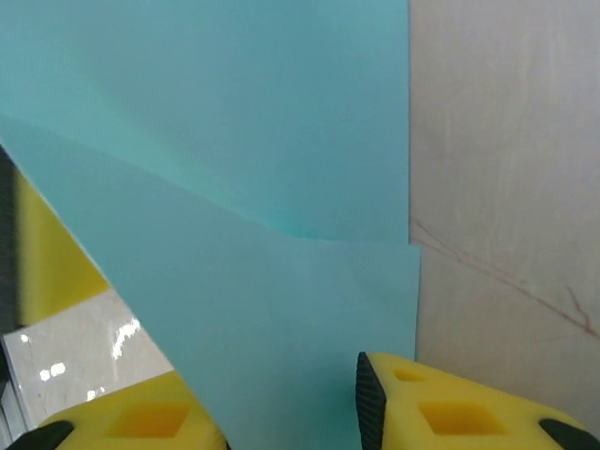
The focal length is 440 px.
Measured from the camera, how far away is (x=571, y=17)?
77mm

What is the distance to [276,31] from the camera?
0.117m

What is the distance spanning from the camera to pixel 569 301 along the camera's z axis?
7.9 cm

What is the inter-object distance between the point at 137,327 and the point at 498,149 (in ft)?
0.491

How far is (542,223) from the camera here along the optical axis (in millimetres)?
81

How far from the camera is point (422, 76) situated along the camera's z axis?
95 millimetres

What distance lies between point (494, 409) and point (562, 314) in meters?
0.025

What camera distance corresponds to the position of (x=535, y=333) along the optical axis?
8.3 centimetres

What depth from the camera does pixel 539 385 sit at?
0.083 m

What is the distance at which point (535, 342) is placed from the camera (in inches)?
3.27

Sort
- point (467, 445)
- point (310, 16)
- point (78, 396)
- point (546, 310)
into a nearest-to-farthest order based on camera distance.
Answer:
point (467, 445) < point (546, 310) < point (310, 16) < point (78, 396)

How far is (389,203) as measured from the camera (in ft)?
0.330

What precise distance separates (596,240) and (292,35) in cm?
8.5

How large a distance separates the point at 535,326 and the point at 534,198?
2.4 cm

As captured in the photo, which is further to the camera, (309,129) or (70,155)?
(309,129)

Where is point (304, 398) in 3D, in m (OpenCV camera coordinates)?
(0.001, 0.034, 0.086)

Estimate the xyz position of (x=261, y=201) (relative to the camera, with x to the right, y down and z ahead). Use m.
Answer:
(-0.010, -0.006, 0.109)

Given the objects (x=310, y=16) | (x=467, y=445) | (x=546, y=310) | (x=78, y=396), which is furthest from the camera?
(x=78, y=396)

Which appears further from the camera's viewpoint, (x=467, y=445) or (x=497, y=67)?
(x=497, y=67)

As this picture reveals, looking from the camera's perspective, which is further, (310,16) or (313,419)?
(310,16)

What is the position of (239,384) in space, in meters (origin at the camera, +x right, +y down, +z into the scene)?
(-0.011, 0.028, 0.077)

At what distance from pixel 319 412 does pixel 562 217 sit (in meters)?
0.059

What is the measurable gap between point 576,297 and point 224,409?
0.066 metres
